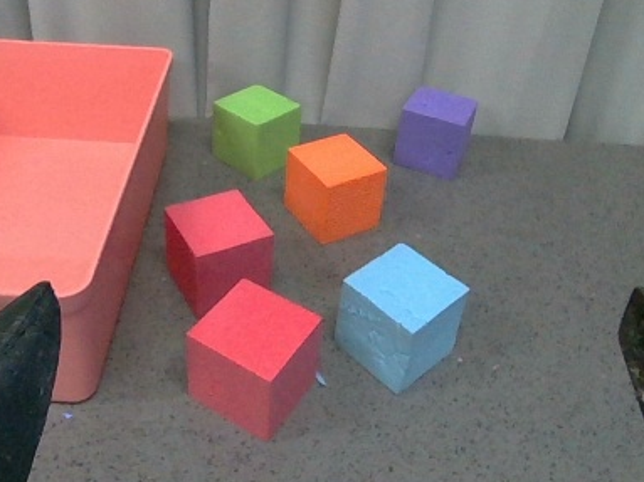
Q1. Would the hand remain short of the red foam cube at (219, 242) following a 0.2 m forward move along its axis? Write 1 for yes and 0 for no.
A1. 1

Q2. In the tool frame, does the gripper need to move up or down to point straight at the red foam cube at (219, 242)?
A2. down

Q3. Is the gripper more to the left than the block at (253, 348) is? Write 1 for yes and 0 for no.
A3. 0

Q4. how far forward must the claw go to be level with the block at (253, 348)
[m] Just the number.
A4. 0.206

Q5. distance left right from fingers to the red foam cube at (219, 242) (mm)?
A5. 46 left

